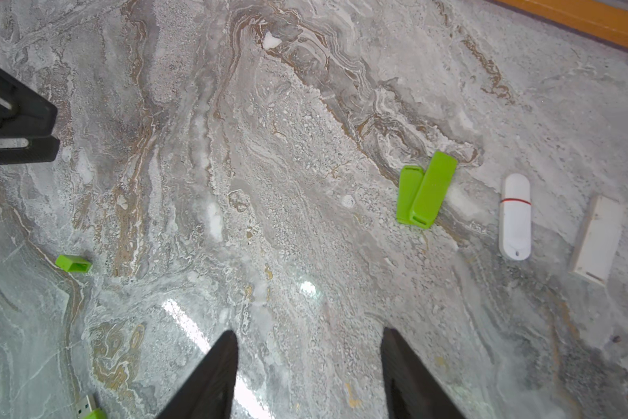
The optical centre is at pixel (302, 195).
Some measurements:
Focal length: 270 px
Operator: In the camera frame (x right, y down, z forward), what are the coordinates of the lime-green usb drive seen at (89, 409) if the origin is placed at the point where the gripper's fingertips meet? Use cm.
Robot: (-16.1, 9.9, 10.6)
